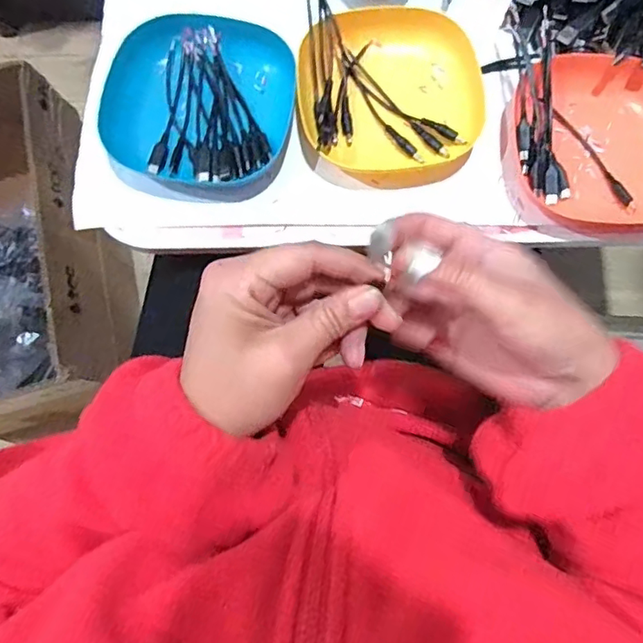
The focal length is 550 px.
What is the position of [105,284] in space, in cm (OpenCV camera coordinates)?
(-30.7, -5.7, 81.8)

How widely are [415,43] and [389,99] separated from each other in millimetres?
58

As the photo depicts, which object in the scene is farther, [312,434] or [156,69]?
[156,69]

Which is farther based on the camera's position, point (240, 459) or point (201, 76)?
point (201, 76)

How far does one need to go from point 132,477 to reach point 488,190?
1.059 ft

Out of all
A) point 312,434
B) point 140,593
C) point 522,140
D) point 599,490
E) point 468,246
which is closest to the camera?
point 140,593

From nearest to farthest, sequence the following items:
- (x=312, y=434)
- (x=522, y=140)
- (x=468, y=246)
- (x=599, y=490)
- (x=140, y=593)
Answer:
(x=140, y=593) → (x=599, y=490) → (x=468, y=246) → (x=312, y=434) → (x=522, y=140)

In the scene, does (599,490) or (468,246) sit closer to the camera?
(599,490)

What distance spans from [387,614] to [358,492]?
6.8cm

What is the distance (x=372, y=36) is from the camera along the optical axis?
0.43 m

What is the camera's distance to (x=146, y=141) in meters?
0.42

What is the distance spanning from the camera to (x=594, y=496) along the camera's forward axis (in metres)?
0.26

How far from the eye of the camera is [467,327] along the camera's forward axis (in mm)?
320

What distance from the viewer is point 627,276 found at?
916 mm

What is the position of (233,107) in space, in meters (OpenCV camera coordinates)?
(-0.068, -0.169, 0.426)

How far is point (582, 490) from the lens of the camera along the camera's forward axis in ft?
0.86

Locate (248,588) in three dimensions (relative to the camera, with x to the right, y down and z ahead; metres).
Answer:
(-0.029, 0.108, 0.241)

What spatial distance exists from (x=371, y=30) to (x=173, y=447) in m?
0.36

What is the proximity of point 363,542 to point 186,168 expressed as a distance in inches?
11.32

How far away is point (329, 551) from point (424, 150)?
290mm

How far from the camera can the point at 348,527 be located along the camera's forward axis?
27.4 cm

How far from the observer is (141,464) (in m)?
0.25

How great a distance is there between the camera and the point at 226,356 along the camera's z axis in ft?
0.84
